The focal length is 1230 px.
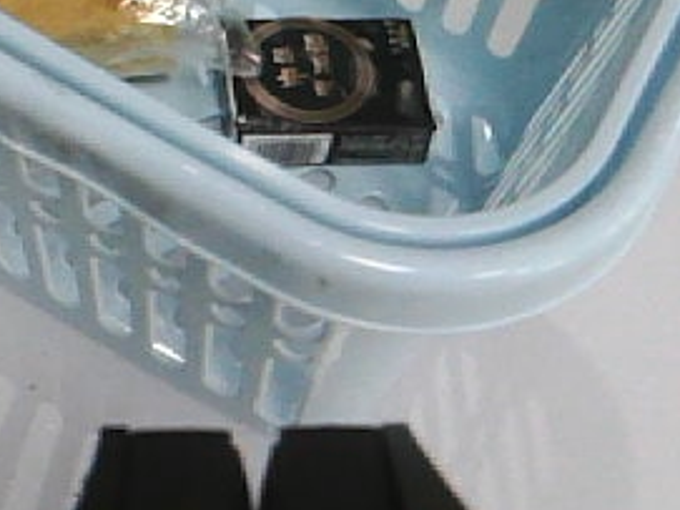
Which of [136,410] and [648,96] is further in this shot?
[136,410]

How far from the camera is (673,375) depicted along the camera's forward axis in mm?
442

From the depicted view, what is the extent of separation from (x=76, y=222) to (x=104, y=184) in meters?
0.078

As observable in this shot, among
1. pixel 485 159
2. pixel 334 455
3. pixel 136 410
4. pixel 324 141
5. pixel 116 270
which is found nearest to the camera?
pixel 334 455

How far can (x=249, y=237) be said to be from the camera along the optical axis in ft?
0.760

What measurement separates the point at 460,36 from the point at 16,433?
0.214 m

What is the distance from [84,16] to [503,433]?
197mm

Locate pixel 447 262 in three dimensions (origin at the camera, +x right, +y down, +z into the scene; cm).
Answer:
(2.0, 0.1, 23.1)

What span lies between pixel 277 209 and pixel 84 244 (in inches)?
4.51

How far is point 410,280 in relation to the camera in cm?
23.0

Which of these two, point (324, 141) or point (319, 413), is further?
point (324, 141)

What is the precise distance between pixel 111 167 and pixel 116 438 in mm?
132

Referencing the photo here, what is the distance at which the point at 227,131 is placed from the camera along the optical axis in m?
0.439

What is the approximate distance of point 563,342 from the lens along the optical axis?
0.441 m

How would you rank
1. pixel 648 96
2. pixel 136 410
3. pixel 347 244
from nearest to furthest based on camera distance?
pixel 347 244, pixel 648 96, pixel 136 410

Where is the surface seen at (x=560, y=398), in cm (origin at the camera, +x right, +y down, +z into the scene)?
(7.4, 4.8, 43.1)

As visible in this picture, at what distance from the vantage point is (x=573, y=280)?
0.244m

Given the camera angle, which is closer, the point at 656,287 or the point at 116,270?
the point at 116,270

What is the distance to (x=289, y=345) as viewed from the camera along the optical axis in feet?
1.060

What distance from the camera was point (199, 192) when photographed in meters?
0.232

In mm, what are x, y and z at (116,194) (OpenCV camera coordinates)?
(-44, -12, 243)

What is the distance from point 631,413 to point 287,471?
34.2cm

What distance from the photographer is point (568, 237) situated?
0.782 feet
